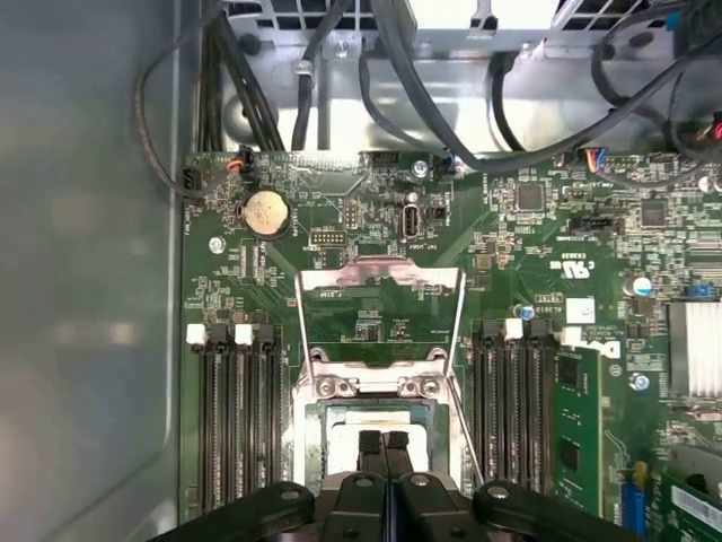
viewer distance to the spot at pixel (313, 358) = 202 mm
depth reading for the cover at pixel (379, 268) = 207 mm
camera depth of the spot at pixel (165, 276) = 196 mm
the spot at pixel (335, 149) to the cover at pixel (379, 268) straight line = 66 mm
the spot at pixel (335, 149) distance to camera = 224 mm
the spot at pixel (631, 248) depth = 207 mm
